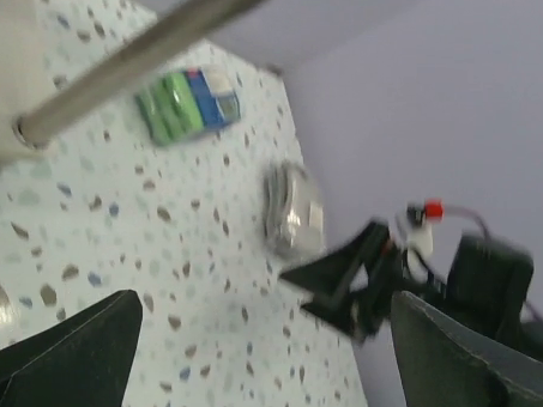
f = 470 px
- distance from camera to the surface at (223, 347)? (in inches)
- About 22.3 in.
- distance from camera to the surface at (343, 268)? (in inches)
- About 18.6 in.
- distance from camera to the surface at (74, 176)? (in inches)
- About 18.6 in.
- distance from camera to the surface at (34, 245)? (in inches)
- About 16.3 in.
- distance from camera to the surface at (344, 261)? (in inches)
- About 18.7 in.
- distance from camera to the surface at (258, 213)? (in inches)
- About 28.7 in.
